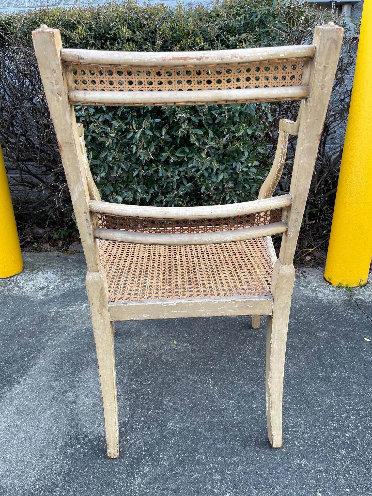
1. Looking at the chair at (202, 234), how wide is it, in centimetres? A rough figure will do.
roughly 47cm
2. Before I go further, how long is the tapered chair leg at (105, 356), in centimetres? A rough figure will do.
roughly 40cm
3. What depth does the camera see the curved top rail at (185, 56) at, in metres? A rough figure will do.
roughly 1.00m
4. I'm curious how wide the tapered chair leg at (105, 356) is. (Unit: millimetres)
roughly 36mm
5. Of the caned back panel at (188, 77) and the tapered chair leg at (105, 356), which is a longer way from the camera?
the tapered chair leg
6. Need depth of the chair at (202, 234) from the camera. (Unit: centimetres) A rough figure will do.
roughly 117cm
